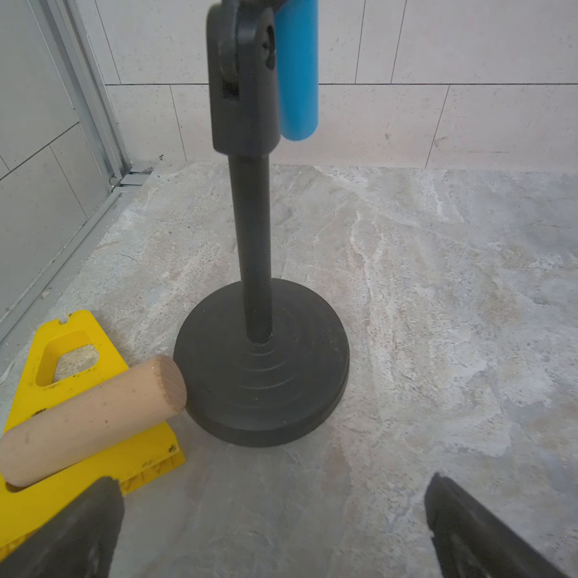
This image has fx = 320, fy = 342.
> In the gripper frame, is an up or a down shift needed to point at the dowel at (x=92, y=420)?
Down.
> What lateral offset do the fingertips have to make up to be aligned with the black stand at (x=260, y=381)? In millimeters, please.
Left 7 millimetres.
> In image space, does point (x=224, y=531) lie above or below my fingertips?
Below.
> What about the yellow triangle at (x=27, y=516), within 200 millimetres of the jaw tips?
Yes.
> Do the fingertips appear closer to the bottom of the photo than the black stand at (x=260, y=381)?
Yes.
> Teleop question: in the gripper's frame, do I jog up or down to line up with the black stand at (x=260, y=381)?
Down.
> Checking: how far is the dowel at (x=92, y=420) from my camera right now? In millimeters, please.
146 millimetres.
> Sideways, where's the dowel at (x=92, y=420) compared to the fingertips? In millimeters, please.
Left 82 millimetres.
